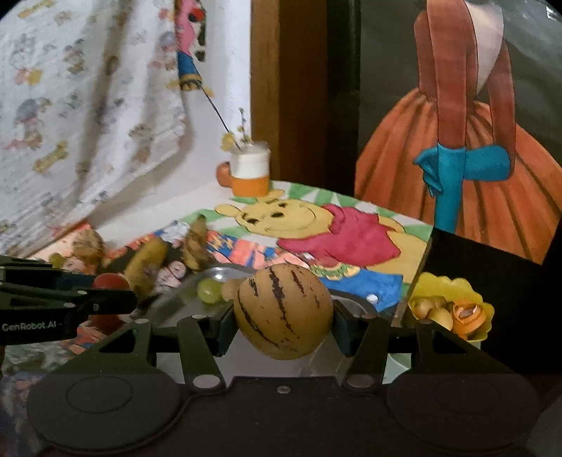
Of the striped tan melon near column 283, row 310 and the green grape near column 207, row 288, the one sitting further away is the green grape.
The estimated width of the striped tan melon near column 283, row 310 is 4.3 centimetres.
